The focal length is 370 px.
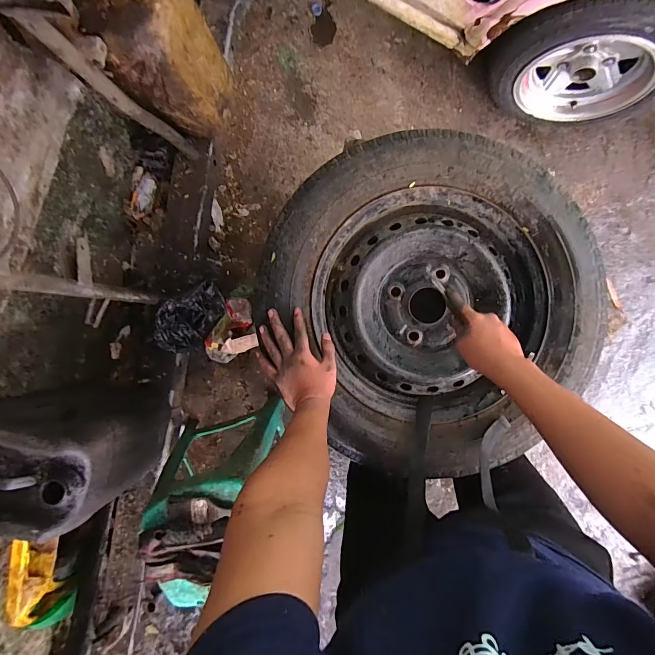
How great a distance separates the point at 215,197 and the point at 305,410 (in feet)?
2.969

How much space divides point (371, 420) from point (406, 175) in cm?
39.9

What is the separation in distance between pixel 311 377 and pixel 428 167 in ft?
1.234

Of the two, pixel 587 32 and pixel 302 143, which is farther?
pixel 302 143

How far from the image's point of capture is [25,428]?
955 mm

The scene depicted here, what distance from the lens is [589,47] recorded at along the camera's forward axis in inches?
36.39

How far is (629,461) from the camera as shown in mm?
351

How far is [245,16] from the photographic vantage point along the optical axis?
1142 mm

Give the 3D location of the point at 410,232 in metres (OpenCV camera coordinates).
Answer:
(0.134, -0.154, 0.584)

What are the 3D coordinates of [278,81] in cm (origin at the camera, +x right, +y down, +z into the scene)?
(-16.0, -81.0, 118.4)

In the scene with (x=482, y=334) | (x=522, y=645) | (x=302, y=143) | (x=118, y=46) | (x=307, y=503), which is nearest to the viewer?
(x=522, y=645)

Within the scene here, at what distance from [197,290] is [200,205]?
0.275 meters

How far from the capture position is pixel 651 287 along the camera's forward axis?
1259mm

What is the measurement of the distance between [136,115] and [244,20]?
2.009 feet

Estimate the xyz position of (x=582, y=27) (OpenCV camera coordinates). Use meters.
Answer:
(0.601, -0.709, 0.822)

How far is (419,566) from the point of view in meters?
0.406

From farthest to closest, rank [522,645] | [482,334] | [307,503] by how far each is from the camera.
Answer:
[482,334]
[307,503]
[522,645]

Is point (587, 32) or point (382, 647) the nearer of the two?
point (382, 647)

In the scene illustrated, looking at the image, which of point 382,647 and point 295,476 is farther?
point 295,476

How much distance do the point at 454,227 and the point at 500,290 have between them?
12.8 centimetres

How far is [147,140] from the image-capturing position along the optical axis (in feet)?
3.535

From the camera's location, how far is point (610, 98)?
103.8 centimetres

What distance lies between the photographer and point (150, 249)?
1161mm
